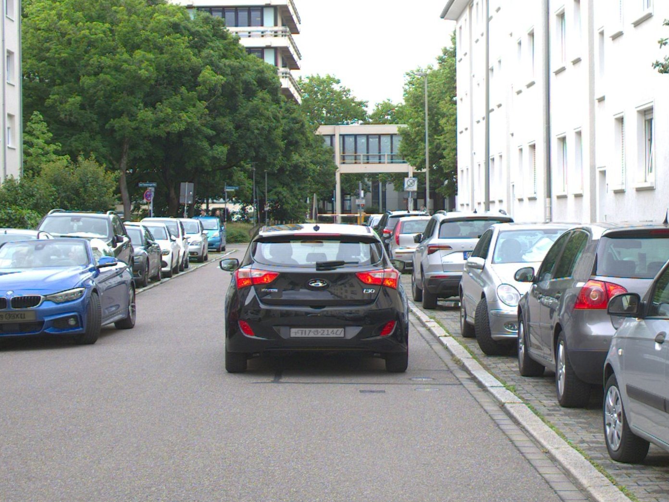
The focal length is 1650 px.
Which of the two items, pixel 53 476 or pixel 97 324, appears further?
pixel 97 324

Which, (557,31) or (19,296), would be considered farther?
(557,31)

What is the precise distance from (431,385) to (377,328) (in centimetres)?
72

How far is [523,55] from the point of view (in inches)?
2026

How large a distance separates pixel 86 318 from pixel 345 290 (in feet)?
19.8

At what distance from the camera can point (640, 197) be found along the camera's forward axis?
105 ft

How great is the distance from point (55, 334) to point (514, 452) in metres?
10.4

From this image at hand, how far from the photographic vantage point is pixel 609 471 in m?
9.81

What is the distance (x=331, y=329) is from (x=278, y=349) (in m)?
0.53

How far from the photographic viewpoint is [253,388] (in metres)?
14.6

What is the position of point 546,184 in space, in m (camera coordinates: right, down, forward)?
(5.93, -1.84, 45.96)

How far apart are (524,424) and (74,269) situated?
980 cm

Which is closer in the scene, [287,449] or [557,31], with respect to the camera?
[287,449]

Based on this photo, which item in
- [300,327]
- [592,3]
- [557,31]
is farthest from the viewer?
[557,31]

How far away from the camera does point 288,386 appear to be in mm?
14857

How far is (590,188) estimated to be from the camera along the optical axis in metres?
38.8

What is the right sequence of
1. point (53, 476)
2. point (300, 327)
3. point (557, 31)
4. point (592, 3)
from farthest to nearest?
1. point (557, 31)
2. point (592, 3)
3. point (300, 327)
4. point (53, 476)

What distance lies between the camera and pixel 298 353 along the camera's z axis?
49.7 ft

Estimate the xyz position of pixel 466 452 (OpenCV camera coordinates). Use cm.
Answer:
(86, 131, 1074)

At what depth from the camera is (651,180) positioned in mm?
31108

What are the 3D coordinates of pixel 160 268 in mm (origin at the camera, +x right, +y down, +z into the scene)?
(-4099, 411, 38965)

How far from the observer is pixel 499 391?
48.0ft

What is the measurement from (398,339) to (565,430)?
12.0ft
